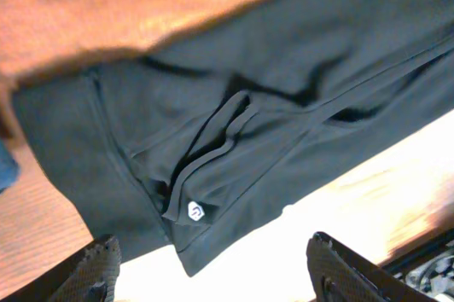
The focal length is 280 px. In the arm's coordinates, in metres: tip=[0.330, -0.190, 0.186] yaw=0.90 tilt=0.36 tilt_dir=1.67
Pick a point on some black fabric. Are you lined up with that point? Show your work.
Black fabric: pixel (223, 123)
Spot straight below the gripper: (165, 147)
Offset right in the image ~ 0.054 m
Offset up in the image ~ 0.021 m
Image right, in the arm's axes = (cos(yaw), sin(yaw)) = (cos(0.90), sin(0.90)) = (0.622, 0.783)
Image up, in the arm's axes = (-sin(yaw), cos(yaw)) = (-0.783, 0.622)
Move = offset right * image right + offset up * image up = 0.054 * (0.622, 0.783) + 0.021 * (-0.783, 0.622) = (0.017, 0.055) m
New position = tip + move = (0.330, -0.190) + (0.017, 0.055) = (0.347, -0.135) m
Distance to move = sqrt(0.017**2 + 0.055**2) = 0.058 m
Lined up (within 0.02 m)? 0.058 >= 0.02, so no
